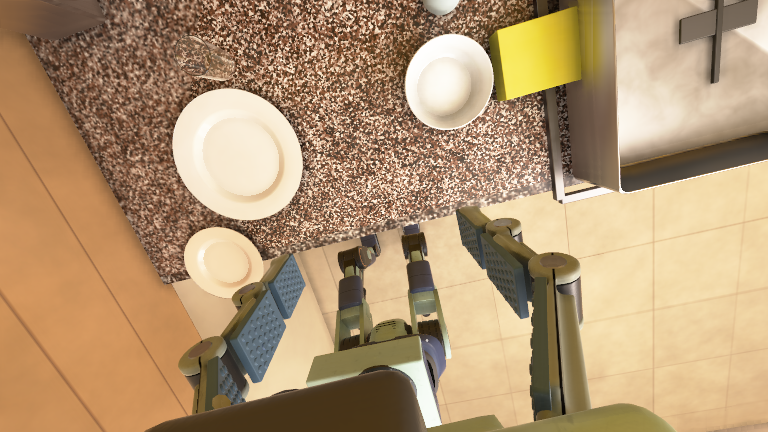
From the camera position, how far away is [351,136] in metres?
0.582

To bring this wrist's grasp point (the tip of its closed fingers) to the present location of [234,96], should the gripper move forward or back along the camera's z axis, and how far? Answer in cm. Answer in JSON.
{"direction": "forward", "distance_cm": 38.0}

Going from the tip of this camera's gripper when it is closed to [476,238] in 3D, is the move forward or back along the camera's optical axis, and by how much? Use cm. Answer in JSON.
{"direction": "back", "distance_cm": 2.4}

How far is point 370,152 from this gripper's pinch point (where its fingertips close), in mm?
448

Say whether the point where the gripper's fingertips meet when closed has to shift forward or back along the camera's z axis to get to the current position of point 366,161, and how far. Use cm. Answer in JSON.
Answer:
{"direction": "forward", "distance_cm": 42.6}

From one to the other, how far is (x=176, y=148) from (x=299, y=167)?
0.247 m

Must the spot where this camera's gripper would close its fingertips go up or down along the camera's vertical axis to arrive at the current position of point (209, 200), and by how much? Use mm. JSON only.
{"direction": "up", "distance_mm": 57}

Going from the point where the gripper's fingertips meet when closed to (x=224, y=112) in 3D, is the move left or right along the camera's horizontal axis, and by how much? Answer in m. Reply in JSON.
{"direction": "left", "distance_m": 0.304}

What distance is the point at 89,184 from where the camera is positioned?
1.937ft

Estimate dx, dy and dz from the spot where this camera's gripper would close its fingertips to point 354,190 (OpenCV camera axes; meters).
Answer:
(-0.059, -0.078, 0.445)

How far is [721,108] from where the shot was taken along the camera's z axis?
0.542m

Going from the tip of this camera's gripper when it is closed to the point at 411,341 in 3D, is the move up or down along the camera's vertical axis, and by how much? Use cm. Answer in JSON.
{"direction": "down", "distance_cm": 27.0}

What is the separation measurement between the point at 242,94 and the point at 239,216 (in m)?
0.244

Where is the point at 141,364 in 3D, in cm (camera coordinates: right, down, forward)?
(-50.1, 30.7, 60.4)

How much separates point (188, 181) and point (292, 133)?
24.5cm

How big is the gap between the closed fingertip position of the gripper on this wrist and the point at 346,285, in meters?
0.905

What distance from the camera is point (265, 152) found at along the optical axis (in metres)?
0.592

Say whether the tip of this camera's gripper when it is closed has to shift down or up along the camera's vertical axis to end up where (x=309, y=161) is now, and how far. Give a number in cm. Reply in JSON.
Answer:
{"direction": "up", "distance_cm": 13.7}

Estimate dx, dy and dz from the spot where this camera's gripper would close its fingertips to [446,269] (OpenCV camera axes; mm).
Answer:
(368, 287, 1535)

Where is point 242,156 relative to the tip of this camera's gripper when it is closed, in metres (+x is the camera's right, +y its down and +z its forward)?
(-0.285, -0.146, 0.425)
